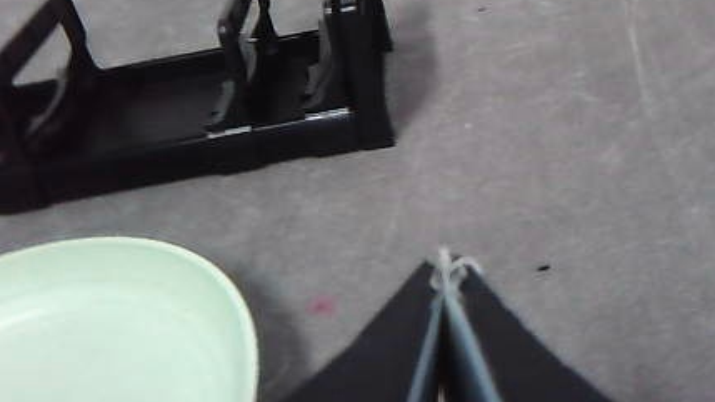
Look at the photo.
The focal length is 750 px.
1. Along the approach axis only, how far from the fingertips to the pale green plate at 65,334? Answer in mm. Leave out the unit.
143
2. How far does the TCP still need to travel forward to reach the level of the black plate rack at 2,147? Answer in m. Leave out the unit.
0.238
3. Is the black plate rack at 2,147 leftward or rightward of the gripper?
left
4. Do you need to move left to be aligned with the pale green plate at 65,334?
Yes
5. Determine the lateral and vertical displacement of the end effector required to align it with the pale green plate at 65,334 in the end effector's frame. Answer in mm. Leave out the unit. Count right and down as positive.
(-157, 116)
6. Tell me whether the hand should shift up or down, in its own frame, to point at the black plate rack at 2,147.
down
